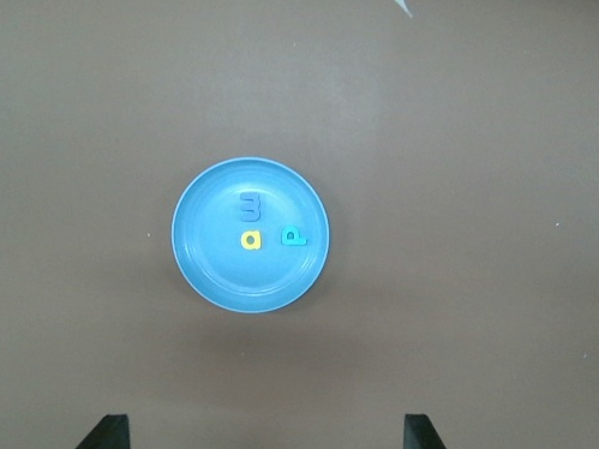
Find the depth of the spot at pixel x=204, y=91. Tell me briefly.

The spot at pixel x=204, y=91 lies at roughly 589 millimeters from the camera.

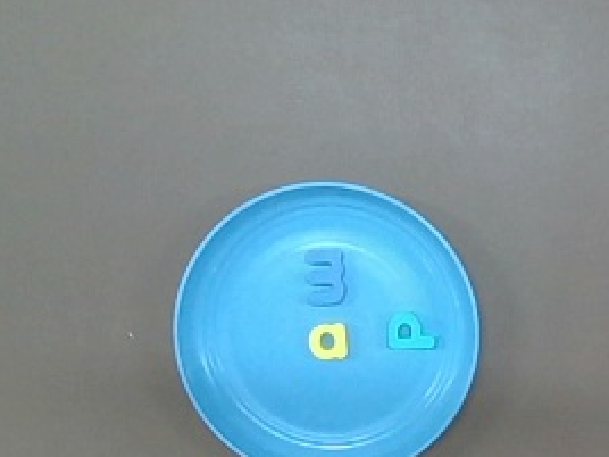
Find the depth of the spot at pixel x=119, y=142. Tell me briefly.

The spot at pixel x=119, y=142 lies at roughly 610 millimeters from the camera.

